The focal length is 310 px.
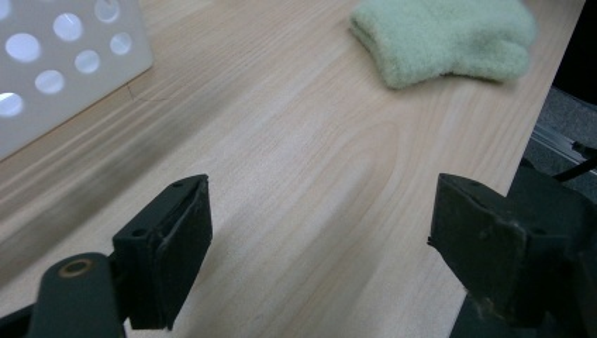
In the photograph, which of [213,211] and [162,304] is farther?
[213,211]

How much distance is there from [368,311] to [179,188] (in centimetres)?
7.8

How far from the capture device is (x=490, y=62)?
17.2 cm

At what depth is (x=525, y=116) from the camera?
0.566 ft

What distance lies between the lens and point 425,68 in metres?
0.158

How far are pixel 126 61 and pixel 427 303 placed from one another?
6.19 inches

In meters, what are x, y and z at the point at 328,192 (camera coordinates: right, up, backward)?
(0.013, -0.010, -0.130)

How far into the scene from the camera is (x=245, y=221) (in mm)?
119

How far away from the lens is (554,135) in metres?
1.066

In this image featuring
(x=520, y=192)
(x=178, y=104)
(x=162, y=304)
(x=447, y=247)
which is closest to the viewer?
(x=162, y=304)

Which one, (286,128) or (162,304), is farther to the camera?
(286,128)

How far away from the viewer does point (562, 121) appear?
3.630 ft

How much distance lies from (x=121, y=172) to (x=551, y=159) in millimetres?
1273

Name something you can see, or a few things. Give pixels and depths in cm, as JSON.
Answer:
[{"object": "light green fuzzy mitten", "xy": [444, 37], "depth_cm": 16.3}, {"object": "white perforated basket", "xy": [64, 64], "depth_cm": 11.0}]

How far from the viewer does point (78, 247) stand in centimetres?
10.5

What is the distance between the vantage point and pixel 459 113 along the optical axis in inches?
6.52

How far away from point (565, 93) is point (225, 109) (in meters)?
1.443

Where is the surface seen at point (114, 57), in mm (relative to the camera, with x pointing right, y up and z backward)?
(-76, 46, -125)
